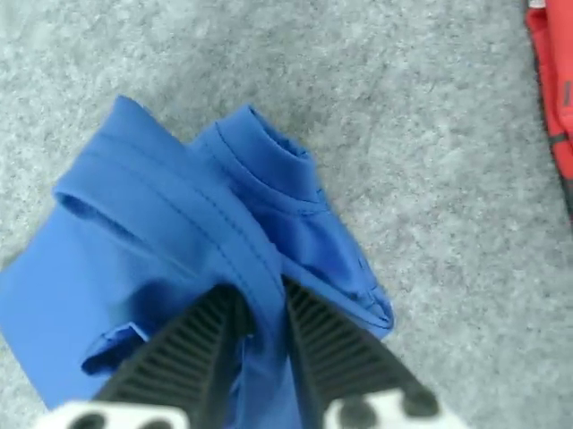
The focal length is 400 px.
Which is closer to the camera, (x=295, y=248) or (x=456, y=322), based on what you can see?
(x=295, y=248)

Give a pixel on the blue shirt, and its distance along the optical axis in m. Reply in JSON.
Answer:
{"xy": [124, 259], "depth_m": 0.122}

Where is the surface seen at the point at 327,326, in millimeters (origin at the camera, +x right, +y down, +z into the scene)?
(10, 28, 103)

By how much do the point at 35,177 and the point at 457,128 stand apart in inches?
8.40

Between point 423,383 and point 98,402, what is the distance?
0.566 ft

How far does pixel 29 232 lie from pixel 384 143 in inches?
7.27

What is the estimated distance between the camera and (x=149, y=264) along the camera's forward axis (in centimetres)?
12.2

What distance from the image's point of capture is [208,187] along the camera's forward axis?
0.122 m

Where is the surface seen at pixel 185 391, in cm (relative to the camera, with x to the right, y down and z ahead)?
(-2.0, 3.6, 8.3)

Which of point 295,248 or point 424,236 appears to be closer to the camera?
point 295,248

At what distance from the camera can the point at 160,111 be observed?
0.671 feet

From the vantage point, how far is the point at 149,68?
0.204 m

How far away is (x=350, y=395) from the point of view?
0.080 meters

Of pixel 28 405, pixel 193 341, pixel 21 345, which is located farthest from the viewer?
pixel 28 405

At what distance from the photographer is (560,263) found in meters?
0.204

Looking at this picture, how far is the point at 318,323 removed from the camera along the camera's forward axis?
104 mm

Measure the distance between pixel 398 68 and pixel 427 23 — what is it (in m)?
0.027

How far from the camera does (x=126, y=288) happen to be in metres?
0.124
